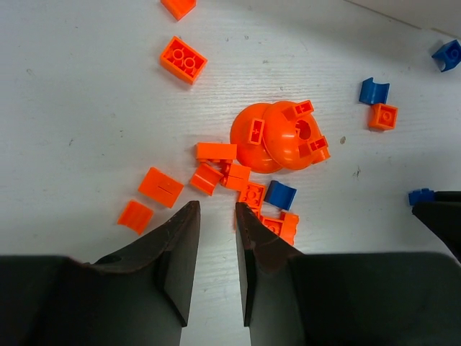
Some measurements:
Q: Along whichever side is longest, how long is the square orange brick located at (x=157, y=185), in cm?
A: 2.2 centimetres
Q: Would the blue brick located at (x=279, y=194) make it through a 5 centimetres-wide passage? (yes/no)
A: yes
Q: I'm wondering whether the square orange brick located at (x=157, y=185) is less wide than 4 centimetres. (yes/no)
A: yes
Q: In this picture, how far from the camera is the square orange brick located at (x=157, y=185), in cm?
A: 16.3 centimetres
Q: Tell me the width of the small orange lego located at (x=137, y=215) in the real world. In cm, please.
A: 1.6 centimetres
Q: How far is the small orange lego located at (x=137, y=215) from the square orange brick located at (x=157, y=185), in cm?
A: 2.4 centimetres
